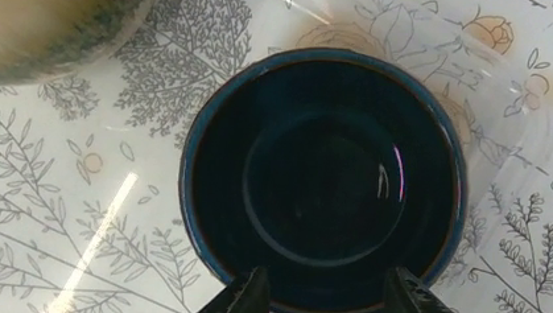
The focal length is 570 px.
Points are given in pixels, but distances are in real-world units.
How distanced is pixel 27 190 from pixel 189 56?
3.22 inches

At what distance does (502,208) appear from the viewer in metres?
0.207

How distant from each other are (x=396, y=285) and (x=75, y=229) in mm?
144

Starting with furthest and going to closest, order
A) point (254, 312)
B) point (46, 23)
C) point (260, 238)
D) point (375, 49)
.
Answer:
point (375, 49)
point (260, 238)
point (46, 23)
point (254, 312)

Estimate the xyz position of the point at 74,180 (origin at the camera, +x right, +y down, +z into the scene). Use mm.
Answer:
(-77, 10, 228)

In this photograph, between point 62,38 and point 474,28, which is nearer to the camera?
point 62,38

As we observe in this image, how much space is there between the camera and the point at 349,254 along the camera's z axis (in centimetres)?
19.8

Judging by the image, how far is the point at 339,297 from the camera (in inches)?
6.66

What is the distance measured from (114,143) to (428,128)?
0.122 m

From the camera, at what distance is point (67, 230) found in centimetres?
22.7

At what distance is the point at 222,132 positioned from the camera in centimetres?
17.5

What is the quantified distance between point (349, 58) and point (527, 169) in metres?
0.086

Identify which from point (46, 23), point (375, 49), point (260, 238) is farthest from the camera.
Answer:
point (375, 49)

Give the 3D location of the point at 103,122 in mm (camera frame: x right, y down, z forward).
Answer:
(-66, -13, 228)

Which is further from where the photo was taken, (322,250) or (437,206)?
(322,250)

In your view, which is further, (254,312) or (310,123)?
(310,123)

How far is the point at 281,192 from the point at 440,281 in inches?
2.72

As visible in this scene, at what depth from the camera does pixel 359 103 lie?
0.191 meters

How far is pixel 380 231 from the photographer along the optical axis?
0.198 m

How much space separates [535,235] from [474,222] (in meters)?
0.023

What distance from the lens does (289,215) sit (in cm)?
20.1

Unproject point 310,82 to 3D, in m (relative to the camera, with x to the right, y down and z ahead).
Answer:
(0.011, -0.023, 0.186)

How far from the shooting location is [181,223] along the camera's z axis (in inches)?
8.75
